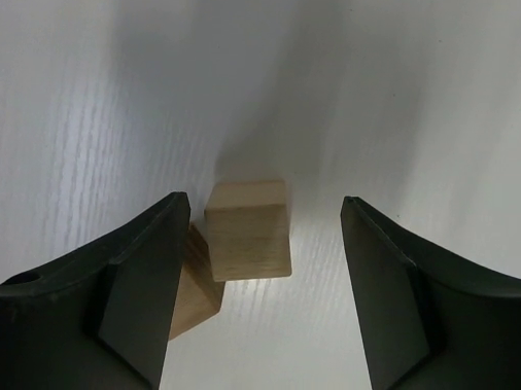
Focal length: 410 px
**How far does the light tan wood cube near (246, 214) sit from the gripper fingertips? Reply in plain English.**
1 cm, roughly.

